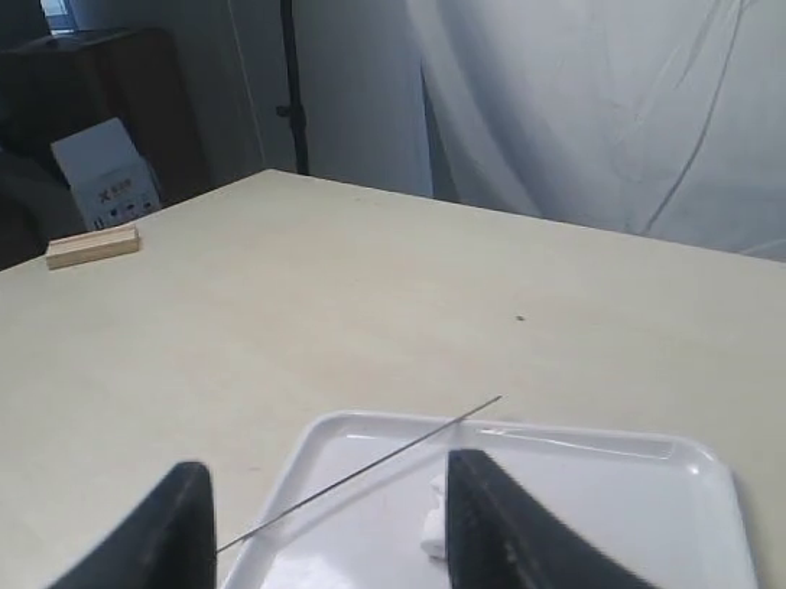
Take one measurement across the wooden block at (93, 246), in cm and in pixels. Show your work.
Physical size ≈ 12.0 cm
Edge pixels: (45, 257), (139, 236)
Size in pixels = √((139 - 45)² + (257 - 236)²) = 96 px
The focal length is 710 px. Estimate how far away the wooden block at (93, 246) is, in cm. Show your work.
Depth = focal length × physical size / size in pixels = 710 × 12.0 / 96 = 88.8 cm
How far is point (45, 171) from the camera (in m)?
1.793
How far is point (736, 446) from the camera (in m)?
0.436
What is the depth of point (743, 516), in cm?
38.9
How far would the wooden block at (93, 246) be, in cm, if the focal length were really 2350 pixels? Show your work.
Depth = focal length × physical size / size in pixels = 2350 × 12.0 / 96 = 293.8 cm
